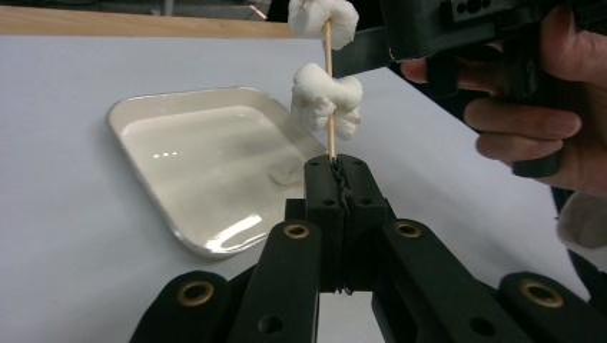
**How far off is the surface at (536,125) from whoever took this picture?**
15.8 centimeters

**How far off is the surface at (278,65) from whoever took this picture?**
40.8 centimeters

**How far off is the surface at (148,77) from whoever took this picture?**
29.2 centimeters

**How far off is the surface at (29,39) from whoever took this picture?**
27.0 centimeters

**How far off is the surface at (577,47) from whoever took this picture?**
13.0 centimeters

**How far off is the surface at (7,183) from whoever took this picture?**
17.7 centimeters

